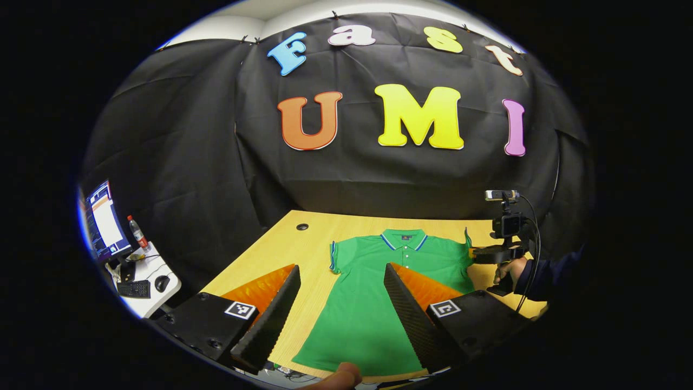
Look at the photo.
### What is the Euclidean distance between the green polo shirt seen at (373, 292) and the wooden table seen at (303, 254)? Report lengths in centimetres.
27.3 cm

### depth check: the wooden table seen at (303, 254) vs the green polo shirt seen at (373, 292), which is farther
The wooden table

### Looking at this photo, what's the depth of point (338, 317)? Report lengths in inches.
11.8 in

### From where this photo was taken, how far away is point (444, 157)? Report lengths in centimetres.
54.9 cm

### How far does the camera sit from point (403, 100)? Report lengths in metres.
0.505 m

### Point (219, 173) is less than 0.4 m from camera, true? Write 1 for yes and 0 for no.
0

